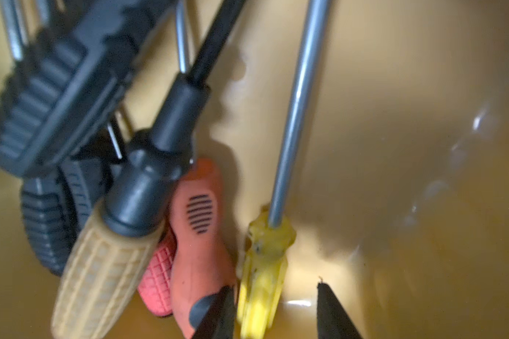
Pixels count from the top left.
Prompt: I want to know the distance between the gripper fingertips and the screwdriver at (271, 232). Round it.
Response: 1 in

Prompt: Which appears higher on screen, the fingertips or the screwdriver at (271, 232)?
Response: the screwdriver at (271, 232)

